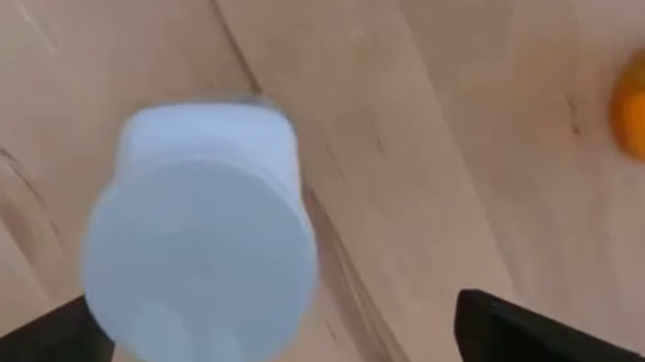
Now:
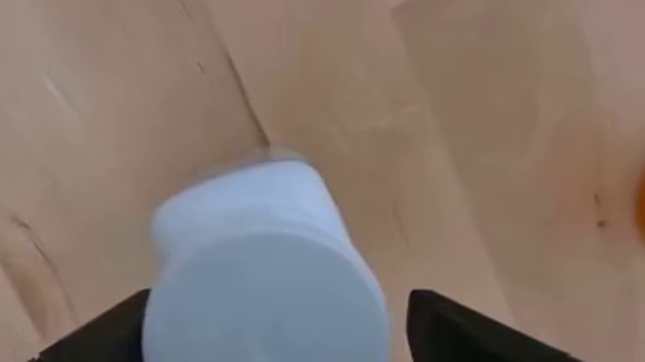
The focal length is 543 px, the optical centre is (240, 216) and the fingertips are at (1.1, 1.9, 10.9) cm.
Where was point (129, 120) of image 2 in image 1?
[105, 47]
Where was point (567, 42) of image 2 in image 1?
out of view
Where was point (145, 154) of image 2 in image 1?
[123, 80]
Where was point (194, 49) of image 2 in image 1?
out of view
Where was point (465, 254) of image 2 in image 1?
[444, 167]
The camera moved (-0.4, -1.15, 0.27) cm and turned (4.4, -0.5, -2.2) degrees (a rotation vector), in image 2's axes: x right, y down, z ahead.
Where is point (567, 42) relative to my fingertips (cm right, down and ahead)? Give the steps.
In image 1: out of view, so can't triangulate
Estimated depth ≈ 15.2 cm
Right of the camera = (x - centre x) × depth / focal length = (567 - 240) × 15.2 / 543 = 9.2 cm
Down from the camera = (y - centre y) × depth / focal length = (42 - 216) × 15.2 / 543 = -4.9 cm
Offset = (right, down, depth) - fingertips = (9.2, -4.9, 15.2) - (1.1, 1.9, 10.9) = (8.1, -6.8, 4.3) cm
Between the fingers? no
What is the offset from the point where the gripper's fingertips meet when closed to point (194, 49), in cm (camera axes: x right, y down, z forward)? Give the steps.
In image 1: out of view, so can't triangulate
Estimated depth ≈ 15.5 cm
Right of the camera = (x - centre x) × depth / focal length = (194 - 240) × 15.5 / 543 = -1.3 cm
Down from the camera = (y - centre y) × depth / focal length = (49 - 216) × 15.5 / 543 = -4.8 cm
Offset = (right, down, depth) - fingertips = (-1.3, -4.8, 15.5) - (1.1, 1.9, 10.9) = (-2.4, -6.7, 4.6) cm
Between the fingers? no
